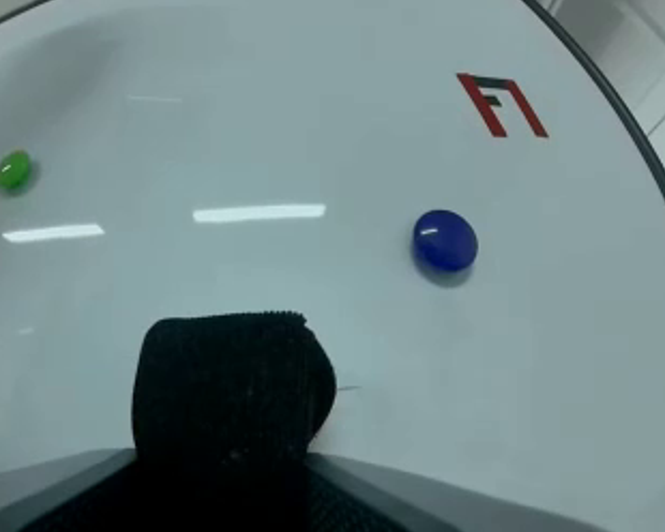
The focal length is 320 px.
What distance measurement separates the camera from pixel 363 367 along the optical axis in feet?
0.433

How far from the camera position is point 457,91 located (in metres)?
0.210

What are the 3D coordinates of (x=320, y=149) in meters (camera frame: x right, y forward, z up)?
(-0.004, 0.173, 0.062)

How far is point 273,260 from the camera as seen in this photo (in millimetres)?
144

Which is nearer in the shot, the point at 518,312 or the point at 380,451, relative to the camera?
the point at 380,451

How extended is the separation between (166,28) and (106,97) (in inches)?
3.56

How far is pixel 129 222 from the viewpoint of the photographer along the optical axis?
0.141 meters

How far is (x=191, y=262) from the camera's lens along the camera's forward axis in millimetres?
138

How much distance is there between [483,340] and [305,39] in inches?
8.70

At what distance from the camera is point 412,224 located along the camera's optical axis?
0.162 m

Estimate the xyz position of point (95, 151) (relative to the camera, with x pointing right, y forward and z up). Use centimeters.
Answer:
(-13.8, 15.7, 7.5)

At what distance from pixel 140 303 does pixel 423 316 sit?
12.6 cm

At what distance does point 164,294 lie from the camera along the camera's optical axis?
0.130 m

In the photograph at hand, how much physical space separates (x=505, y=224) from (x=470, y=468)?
0.116 m

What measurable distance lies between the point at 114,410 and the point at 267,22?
0.929ft

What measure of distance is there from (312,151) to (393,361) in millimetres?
112

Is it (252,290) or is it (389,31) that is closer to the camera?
(252,290)

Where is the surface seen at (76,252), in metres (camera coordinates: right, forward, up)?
(-0.129, 0.130, 0.010)

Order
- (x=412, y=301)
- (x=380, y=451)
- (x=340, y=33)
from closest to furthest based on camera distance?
(x=380, y=451)
(x=412, y=301)
(x=340, y=33)

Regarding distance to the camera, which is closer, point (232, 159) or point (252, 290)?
point (252, 290)

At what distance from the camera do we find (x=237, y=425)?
0.283 ft

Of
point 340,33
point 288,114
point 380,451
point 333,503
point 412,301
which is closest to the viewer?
point 333,503

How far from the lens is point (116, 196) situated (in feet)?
0.479
